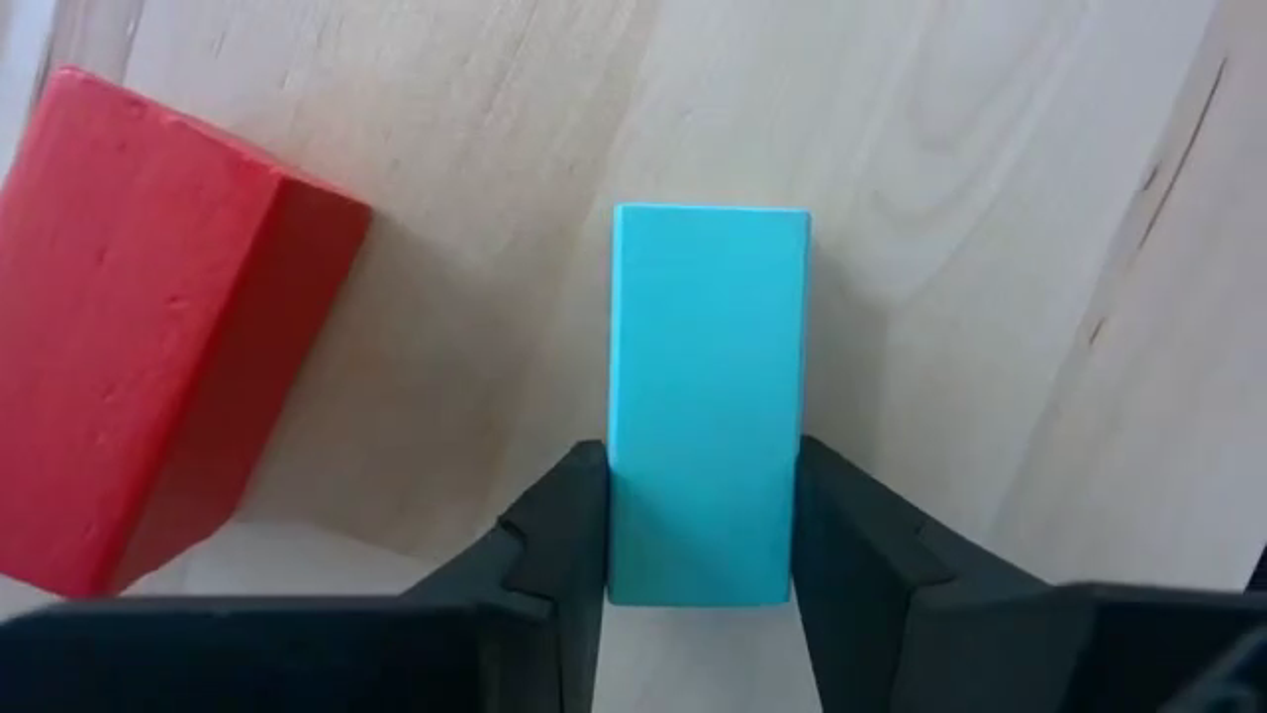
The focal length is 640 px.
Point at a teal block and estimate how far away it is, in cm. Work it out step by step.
Position in the image: (709, 264)
Opposite edges: (698, 605), (712, 209)
Apparent span = √((712 − 698)² + (605 − 209)²) = 396 px
Physical span ≈ 5.7 cm
Distance = focal length × physical span / apparent span = 640 × 5.7 / 396 = 9.2 cm
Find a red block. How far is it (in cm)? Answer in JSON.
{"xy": [179, 246], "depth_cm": 7.7}
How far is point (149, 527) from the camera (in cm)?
8.5
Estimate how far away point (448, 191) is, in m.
0.10
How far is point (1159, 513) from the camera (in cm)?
11.9
